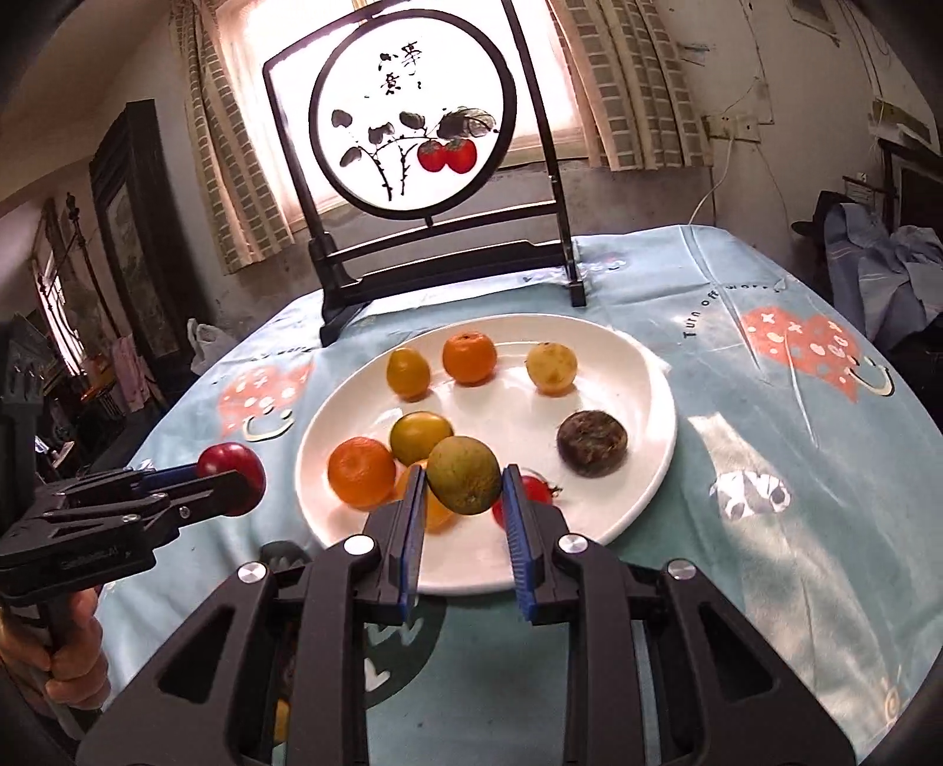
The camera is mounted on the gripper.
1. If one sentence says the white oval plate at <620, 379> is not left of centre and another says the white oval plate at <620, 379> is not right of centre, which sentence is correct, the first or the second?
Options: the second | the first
the first
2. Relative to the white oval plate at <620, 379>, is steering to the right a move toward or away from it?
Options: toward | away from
toward
